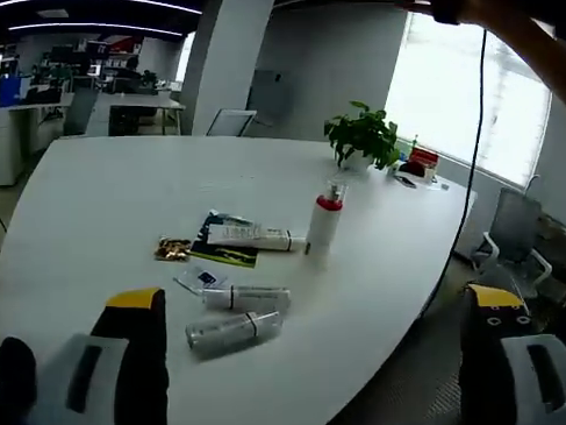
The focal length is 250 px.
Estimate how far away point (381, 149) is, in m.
1.11
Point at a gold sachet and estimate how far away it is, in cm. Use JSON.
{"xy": [173, 248], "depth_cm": 36.8}
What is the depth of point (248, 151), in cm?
108.7
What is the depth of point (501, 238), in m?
1.32
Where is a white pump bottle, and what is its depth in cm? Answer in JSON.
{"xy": [321, 225], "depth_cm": 41.9}
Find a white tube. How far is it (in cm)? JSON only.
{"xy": [253, 239], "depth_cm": 43.6}
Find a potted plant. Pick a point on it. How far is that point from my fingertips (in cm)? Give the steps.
Where the fingertips would meet: at (311, 274), depth ~ 12.4 cm
Potted plant: at (363, 134), depth ~ 111.7 cm
Forward = object depth - fingertip depth = 111.7 - 12.4 = 99.3 cm
Right of the fingertips ~ 22.3 cm
Down from the fingertips ~ -26.0 cm
Straight-line distance = sqrt(forward**2 + right**2 + down**2) = sqrt(99.3**2 + 22.3**2 + (-26.0)**2) = 105.0 cm
